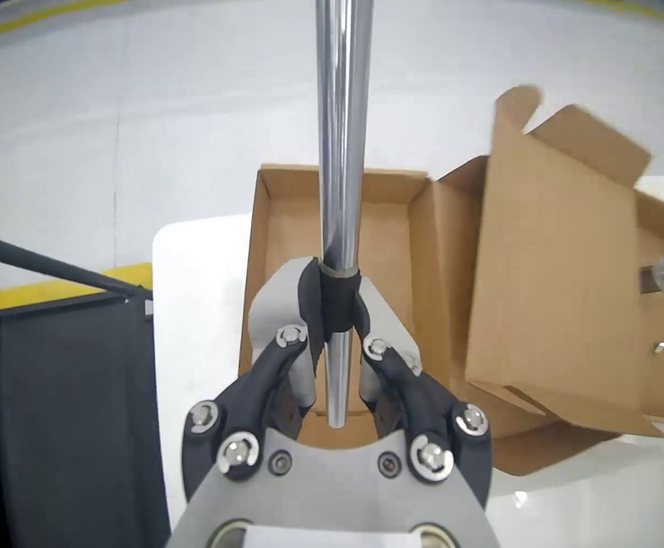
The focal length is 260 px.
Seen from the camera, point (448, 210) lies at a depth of 322 millimeters.
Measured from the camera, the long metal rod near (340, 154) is 91 millimeters away.
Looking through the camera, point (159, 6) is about 1187 millimeters away.
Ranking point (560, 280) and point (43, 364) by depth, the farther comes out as point (43, 364).
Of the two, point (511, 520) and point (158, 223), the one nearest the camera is point (511, 520).
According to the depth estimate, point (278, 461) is 64 millimeters from the camera.
